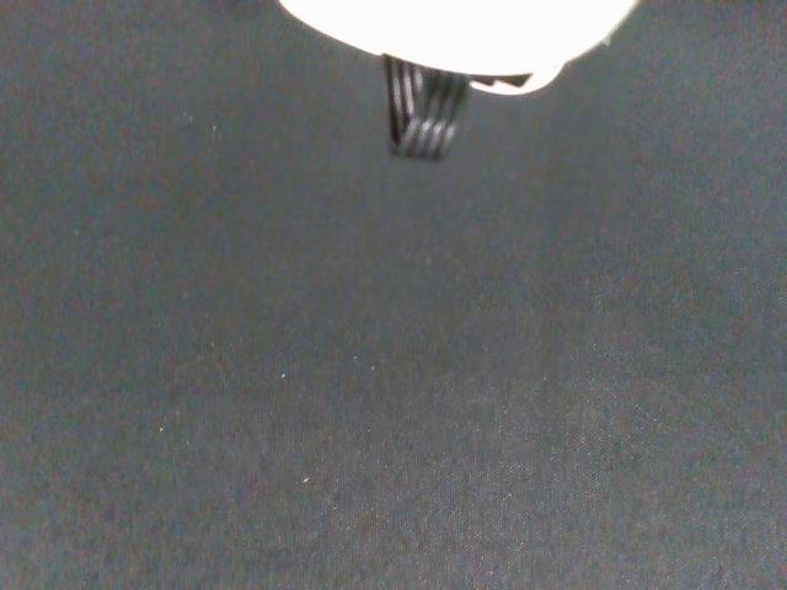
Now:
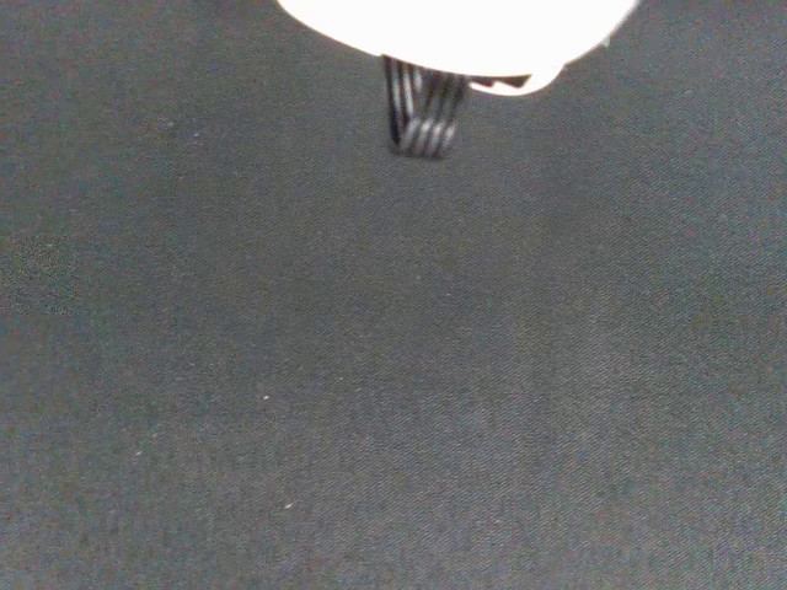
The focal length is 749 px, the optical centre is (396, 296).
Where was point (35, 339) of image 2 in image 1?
[63, 323]
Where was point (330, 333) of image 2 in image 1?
[344, 315]
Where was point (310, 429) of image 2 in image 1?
[325, 407]
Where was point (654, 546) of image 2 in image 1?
[663, 520]
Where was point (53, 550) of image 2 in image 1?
[80, 524]
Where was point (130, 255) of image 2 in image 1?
[154, 241]
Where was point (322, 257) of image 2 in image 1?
[336, 242]
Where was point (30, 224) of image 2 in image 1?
[58, 213]
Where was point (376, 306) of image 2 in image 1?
[389, 288]
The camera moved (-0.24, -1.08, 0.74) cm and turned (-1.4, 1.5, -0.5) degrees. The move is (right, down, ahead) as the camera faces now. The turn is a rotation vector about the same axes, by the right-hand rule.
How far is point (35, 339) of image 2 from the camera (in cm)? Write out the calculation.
In image 1: (63, 323)
Lens distortion: small
With the camera's turn undone = (63, 323) rotated by (1.4, -1.5, 0.5) degrees = (39, 302)
Parallax in y = 302 − 339 = -37 px
Pixels from centre = 302 − 296 = 6 px
Depth = (focal length × move down − pixels from centre × move ahead) / parallax = (749 × (-1.08) − 6 × 0.74) / (-37) = (-808.92 − 4.44) / (-37) = -813.36 / (-37) = 22.0 cm
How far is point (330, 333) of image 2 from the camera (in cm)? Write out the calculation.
In image 1: (344, 315)
Lens distortion: small
With the camera's turn undone = (344, 315) rotated by (1.4, -1.5, 0.5) degrees = (324, 296)
Parallax in y = 296 − 333 = -37 px
Pixels from centre = 296 − 296 = 0 px
Depth = (focal length × move down − pixels from centre × move ahead) / parallax = (749 × (-1.08) − 0 × 0.74) / (-37) = (-808.92 − 0) / (-37) = -808.92 / (-37) = 21.9 cm
